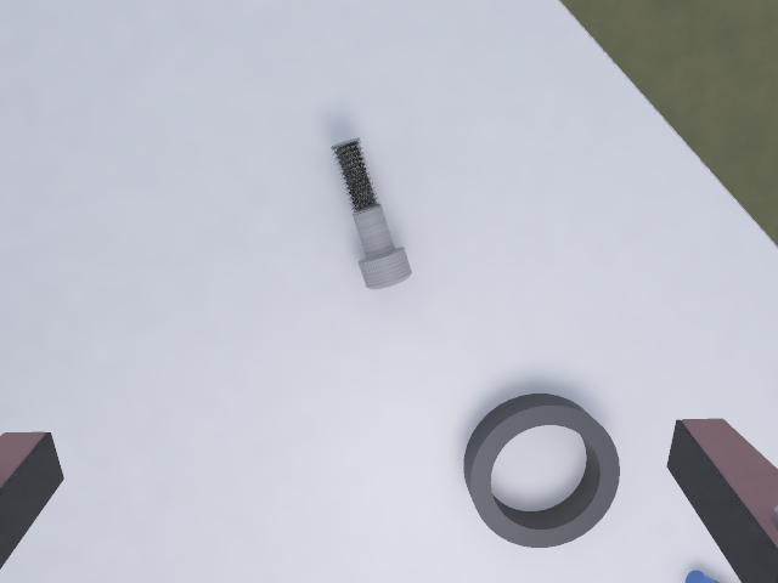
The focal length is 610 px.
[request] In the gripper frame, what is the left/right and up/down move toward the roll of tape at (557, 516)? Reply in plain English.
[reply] Before approaching the roll of tape, the arm must first move 5.0 inches right and 9.8 inches down.
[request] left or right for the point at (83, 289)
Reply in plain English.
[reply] To reach the point at (83, 289), the hand has to go left.
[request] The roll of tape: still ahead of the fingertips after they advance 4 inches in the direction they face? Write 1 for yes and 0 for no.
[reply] 1
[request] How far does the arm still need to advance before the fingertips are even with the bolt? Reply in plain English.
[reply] The fingertips would draw even with the bolt after a forward move of 10.7 inches.
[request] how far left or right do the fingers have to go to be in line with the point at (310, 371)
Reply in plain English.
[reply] Compared with the fingertips, the point at (310, 371) sits off to the side by 1.8 inches left.
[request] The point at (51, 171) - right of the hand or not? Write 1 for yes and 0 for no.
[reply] 0
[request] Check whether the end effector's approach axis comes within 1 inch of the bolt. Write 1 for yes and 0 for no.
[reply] 0
